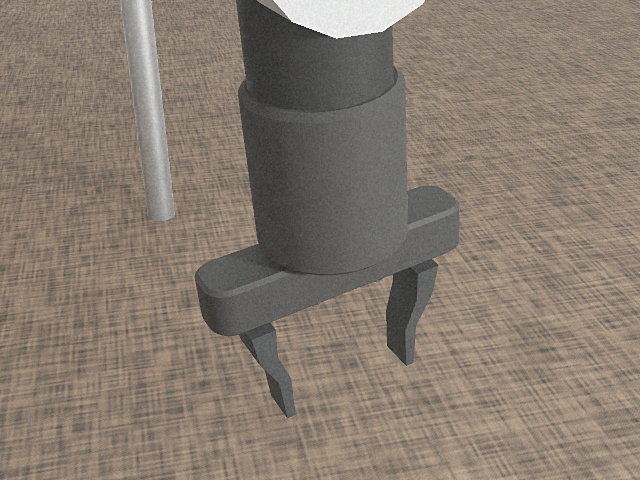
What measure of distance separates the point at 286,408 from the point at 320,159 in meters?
0.147

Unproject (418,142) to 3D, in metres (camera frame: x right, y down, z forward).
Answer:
(0.121, -0.120, 1.050)

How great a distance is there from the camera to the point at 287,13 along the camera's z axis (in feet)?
0.936

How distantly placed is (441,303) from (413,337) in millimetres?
286

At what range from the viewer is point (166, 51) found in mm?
1427

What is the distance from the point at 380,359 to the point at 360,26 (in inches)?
15.73

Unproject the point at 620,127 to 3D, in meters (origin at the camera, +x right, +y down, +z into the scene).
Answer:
(0.381, -0.143, 1.081)

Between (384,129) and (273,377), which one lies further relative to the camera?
(273,377)

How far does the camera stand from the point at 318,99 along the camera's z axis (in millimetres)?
327

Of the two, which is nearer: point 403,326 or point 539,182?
point 403,326

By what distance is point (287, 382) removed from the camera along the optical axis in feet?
1.369

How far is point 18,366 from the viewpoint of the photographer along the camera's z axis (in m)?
0.661

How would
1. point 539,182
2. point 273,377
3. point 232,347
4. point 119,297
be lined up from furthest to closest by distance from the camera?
point 539,182 > point 119,297 > point 232,347 > point 273,377

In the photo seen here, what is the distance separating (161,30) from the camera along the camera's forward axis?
1.549 m

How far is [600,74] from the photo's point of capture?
4.177ft

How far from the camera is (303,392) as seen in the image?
626mm

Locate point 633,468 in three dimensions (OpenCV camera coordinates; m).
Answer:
(0.203, 0.148, 0.551)

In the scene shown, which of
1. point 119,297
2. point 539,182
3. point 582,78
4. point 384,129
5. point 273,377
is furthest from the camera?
point 582,78

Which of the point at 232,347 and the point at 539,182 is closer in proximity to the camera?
the point at 232,347

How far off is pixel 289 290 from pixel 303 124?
0.086m

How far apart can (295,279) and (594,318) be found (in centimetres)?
40.3

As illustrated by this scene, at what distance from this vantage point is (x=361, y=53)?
1.058 feet

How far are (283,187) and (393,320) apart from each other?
13.1 cm
